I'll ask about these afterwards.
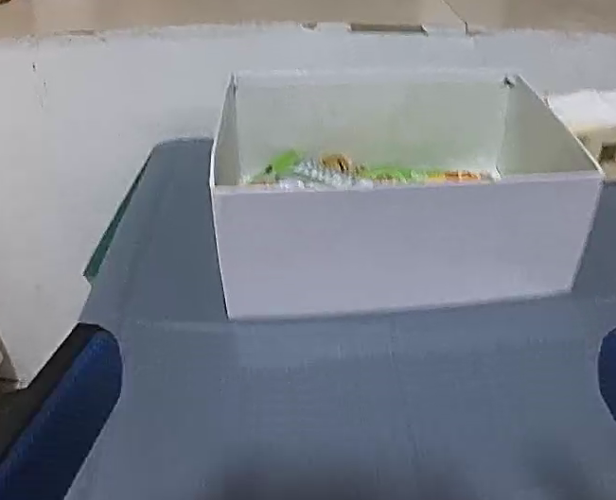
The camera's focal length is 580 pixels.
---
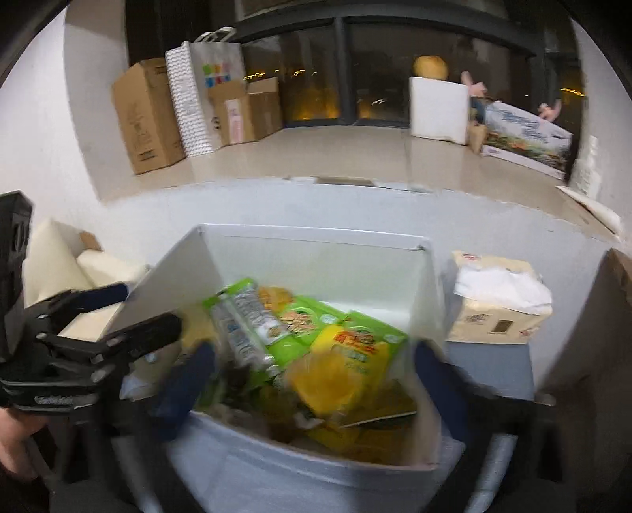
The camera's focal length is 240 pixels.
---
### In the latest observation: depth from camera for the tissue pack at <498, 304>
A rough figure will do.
20 centimetres

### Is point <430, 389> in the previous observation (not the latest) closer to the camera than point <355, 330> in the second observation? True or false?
false

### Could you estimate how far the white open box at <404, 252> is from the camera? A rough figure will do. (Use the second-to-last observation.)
42 centimetres

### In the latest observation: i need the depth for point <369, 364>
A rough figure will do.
22 centimetres

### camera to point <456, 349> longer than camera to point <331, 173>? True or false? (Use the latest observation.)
false

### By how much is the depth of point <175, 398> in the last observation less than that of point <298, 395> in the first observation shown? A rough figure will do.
32 centimetres

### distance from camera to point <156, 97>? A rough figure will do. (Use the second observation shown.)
47 centimetres

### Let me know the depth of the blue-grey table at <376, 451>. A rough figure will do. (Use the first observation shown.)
36 centimetres

